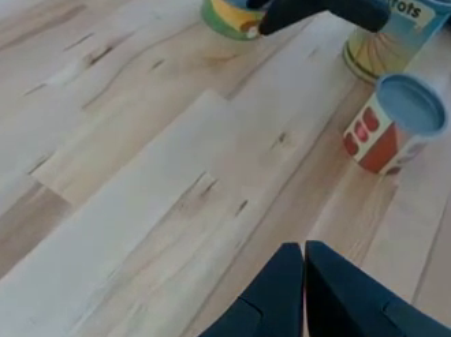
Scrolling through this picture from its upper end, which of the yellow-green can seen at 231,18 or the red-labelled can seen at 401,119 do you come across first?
The yellow-green can

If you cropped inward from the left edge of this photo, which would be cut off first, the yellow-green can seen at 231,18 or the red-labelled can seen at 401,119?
The yellow-green can

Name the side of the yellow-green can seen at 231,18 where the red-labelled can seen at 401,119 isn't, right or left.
Left

